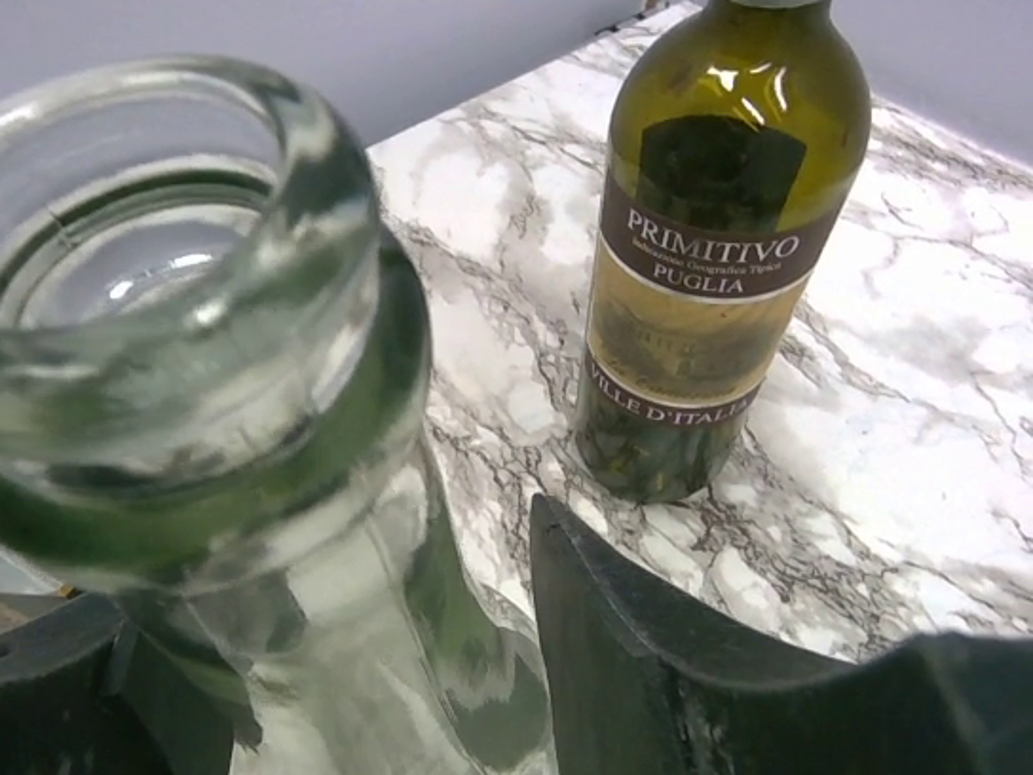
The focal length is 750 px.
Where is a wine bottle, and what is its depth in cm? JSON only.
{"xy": [739, 118], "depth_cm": 19.8}
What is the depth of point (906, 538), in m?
0.33
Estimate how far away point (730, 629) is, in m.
0.08
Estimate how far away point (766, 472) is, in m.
0.36
